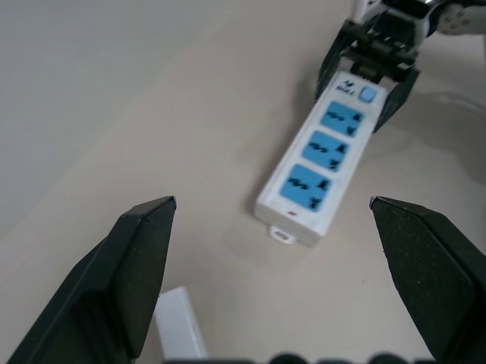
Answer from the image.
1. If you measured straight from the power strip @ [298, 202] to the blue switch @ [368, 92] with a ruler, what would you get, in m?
0.139m
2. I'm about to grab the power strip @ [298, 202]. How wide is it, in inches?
2.2in
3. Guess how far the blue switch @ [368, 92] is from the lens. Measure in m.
0.285m
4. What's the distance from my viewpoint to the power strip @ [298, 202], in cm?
23.1cm
